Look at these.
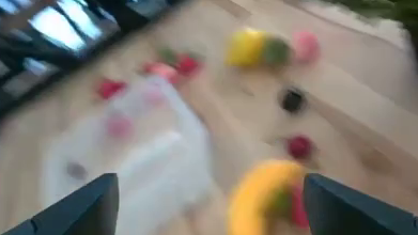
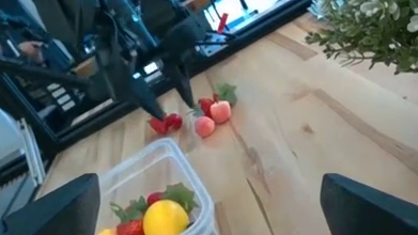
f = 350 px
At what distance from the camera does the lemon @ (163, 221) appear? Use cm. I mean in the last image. Depth: 31.2 cm.
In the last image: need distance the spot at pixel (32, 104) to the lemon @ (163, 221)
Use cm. About 54.1 cm.
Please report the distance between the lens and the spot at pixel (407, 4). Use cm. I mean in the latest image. Close to 20.0 cm.
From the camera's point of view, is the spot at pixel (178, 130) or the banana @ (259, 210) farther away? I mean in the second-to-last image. The spot at pixel (178, 130), I'd say.
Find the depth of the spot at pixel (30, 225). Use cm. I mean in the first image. About 6.7 cm from the camera.
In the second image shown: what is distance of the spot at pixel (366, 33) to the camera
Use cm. Around 22.9 cm.
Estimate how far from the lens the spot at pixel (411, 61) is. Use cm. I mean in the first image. It's about 34.4 cm away.
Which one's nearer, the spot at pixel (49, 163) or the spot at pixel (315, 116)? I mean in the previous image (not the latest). Going with the spot at pixel (315, 116).
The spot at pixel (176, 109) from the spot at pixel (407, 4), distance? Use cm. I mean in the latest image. Just about 45.8 cm.
